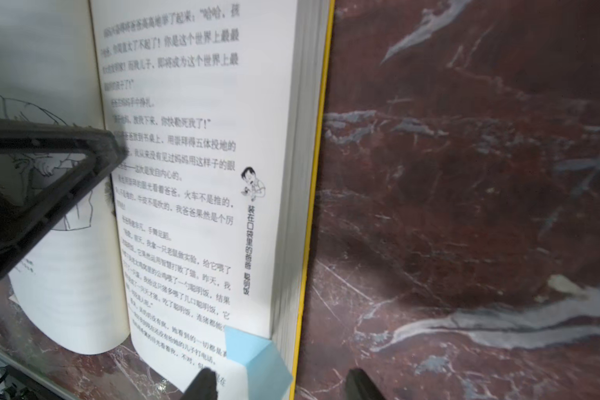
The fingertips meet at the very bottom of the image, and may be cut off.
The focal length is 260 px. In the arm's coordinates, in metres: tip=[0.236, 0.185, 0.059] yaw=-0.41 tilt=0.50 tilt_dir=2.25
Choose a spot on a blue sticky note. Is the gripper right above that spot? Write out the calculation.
Blue sticky note: at (251, 350)
Going straight down, the gripper lands at: (324, 311)
Offset right in the picture ≈ -0.027 m
Offset up in the picture ≈ -0.011 m
Picture right, in the arm's axes = (cos(yaw), sin(yaw)) = (cos(-0.41), sin(-0.41)) = (0.917, -0.399)
Picture up, in the arm's axes = (-sin(yaw), cos(yaw)) = (0.399, 0.917)
Move = offset right · picture right + offset up · picture up = -0.027 · (0.917, -0.399) + (-0.011) · (0.399, 0.917) = (-0.029, 0.001) m
Target = tip + move = (0.236, 0.185) + (-0.029, 0.001) = (0.207, 0.186) m
Distance to move = √((-0.029)² + 0.001²) = 0.029 m
Lined up (within 0.02 m)? 0.029 ≥ 0.02, so no
